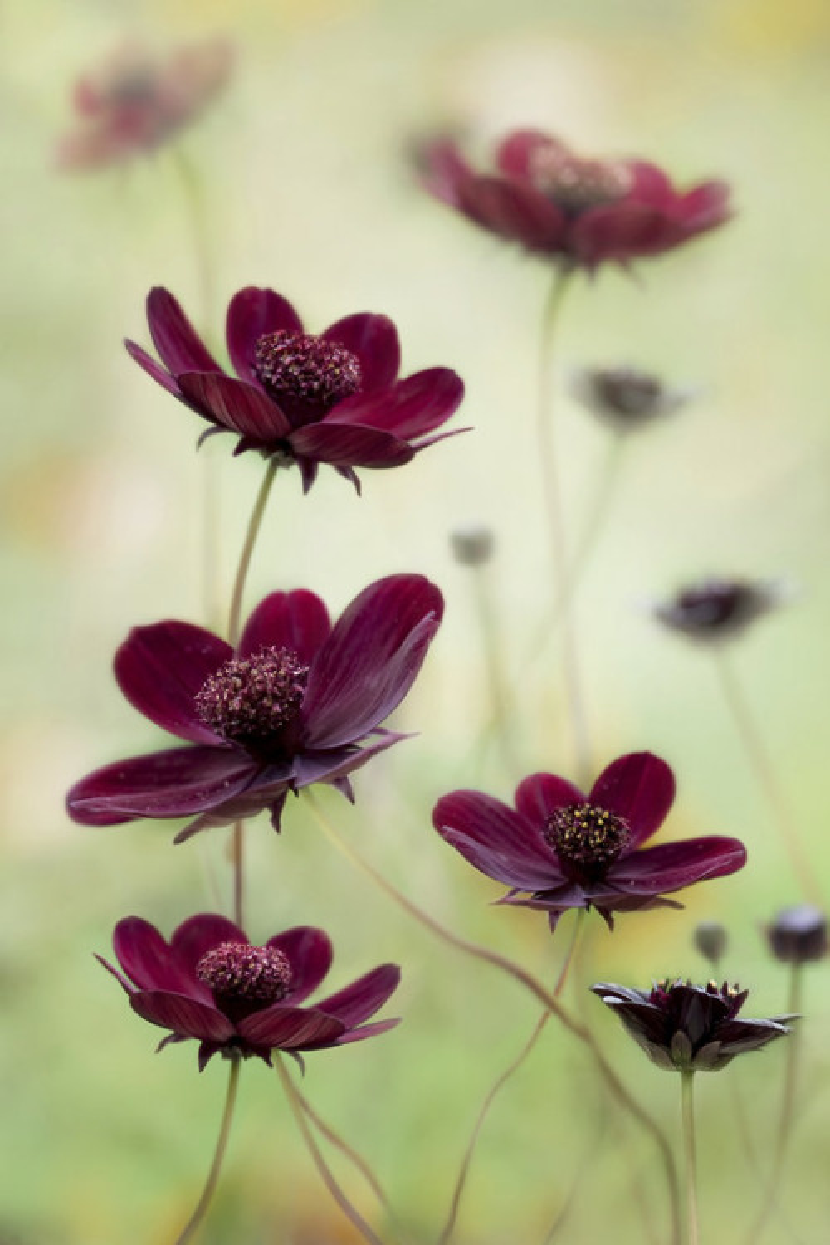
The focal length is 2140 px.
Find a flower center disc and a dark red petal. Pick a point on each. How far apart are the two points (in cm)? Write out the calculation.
Flower center disc: pixel (253, 696), depth ~ 22.2 cm
Dark red petal: pixel (161, 786), depth ~ 22.9 cm
Offset across the image ~ 1.4 cm
Depth offset = 22.9 - 22.2 = 0.7 cm
Straight-line distance = sqrt(offset across the image**2 + depth offset**2) = sqrt(1.4**2 + 0.7**2) = 1.6 cm
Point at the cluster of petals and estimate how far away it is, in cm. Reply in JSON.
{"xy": [278, 751], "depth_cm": 22.7}
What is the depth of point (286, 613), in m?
0.242
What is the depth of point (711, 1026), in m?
0.208
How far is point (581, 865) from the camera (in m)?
0.227
